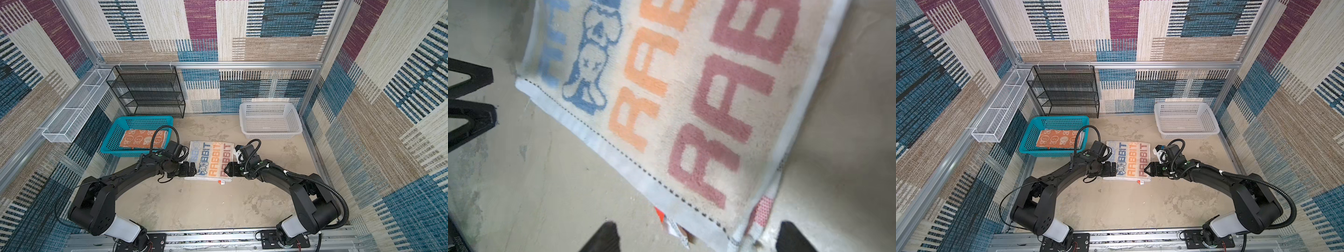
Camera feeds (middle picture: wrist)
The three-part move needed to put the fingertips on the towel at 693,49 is 1 millimeter left, 40 millimeters up and 93 millimeters forward.
